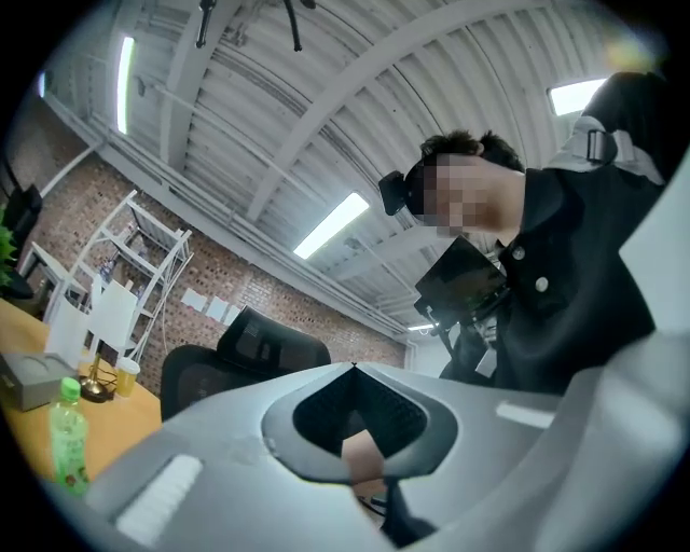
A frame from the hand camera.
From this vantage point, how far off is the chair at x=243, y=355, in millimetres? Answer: Roughly 331 millimetres.
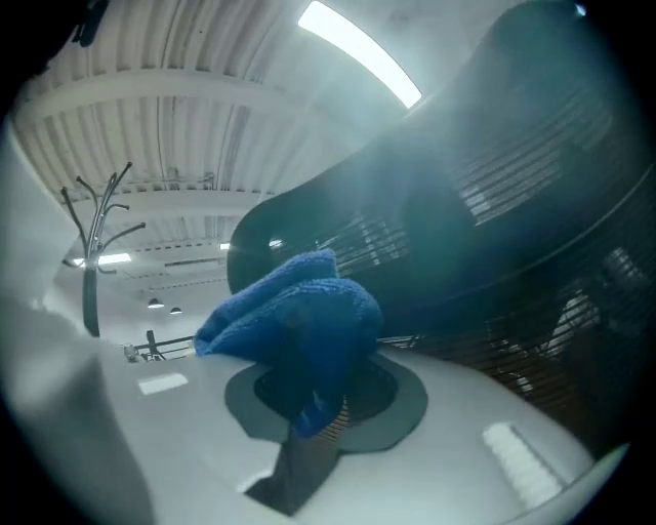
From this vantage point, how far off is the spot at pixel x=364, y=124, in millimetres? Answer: Roughly 1629 millimetres.
